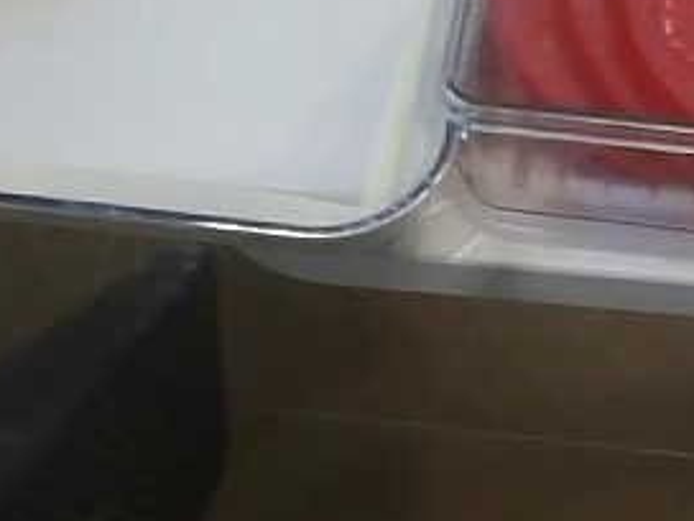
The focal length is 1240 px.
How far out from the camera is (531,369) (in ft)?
3.777

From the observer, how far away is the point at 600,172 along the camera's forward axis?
11.27 inches

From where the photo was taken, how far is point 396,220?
28.1 cm

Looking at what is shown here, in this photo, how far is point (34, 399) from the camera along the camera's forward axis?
9.1 centimetres

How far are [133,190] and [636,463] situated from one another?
2.838 feet

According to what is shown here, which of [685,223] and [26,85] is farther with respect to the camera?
[26,85]

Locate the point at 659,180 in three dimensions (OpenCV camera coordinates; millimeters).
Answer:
(72, -18, 284)

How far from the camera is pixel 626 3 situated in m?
0.274

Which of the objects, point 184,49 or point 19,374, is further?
point 184,49

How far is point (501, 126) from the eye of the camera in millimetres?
265

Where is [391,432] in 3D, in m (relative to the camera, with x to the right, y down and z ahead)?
(0.041, 0.151, 1.141)

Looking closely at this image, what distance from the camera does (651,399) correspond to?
3.680ft

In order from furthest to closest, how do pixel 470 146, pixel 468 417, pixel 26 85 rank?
pixel 468 417 → pixel 26 85 → pixel 470 146

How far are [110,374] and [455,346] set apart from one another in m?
1.083

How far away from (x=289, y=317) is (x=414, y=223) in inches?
35.56

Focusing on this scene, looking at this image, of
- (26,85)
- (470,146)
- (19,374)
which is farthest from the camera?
(26,85)

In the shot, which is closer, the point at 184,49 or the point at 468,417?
the point at 184,49

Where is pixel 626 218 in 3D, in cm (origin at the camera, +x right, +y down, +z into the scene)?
(6.7, -0.9, 29.6)

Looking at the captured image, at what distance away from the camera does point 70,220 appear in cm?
29.5

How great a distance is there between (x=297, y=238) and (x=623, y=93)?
0.263 ft

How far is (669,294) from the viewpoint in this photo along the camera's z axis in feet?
0.968

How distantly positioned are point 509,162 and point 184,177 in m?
0.082
